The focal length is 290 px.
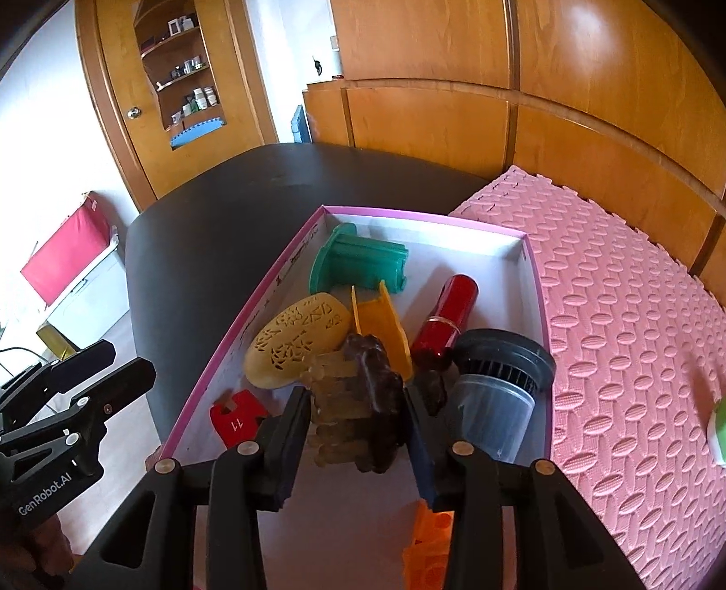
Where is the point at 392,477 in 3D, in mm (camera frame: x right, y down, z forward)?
(16, 94, 125)

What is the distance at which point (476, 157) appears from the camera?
443mm

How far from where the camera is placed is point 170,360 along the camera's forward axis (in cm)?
22.6

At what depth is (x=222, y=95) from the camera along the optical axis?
1.294 m

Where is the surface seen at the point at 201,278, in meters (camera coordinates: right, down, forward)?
(-0.201, -0.024, 0.314)

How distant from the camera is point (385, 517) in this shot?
4.33 inches

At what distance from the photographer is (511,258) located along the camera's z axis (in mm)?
224

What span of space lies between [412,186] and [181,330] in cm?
37.0

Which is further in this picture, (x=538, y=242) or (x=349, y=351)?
(x=538, y=242)

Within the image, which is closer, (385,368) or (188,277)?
(385,368)

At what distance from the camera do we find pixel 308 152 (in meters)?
0.644

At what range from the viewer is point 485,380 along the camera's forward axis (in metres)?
0.113

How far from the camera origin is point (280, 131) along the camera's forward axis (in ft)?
5.405

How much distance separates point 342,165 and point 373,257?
413mm

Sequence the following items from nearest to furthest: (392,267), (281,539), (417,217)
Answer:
(281,539)
(392,267)
(417,217)

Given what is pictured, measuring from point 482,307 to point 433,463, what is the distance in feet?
0.490

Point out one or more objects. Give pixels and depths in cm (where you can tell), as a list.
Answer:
- red cylinder [449, 308]: 17.1 cm
- grey filter cup [497, 389]: 10.8 cm
- pink-rimmed box [426, 217]: 23.3 cm
- pink foam mat [638, 319]
- dark brown studded wheel [370, 403]: 9.9 cm

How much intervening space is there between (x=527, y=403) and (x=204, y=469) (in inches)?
5.03
